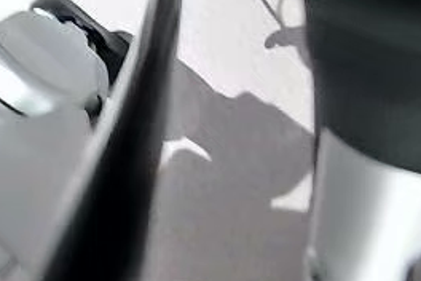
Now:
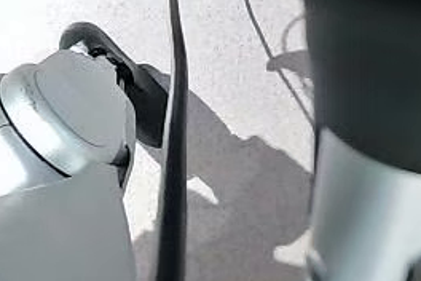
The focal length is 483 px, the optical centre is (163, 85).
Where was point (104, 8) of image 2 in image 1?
out of view
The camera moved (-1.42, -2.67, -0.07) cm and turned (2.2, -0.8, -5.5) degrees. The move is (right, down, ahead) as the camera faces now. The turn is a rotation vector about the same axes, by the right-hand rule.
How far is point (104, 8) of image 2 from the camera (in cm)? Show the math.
Match in image 1: out of view, so can't triangulate
Estimated depth ≈ 60.9 cm
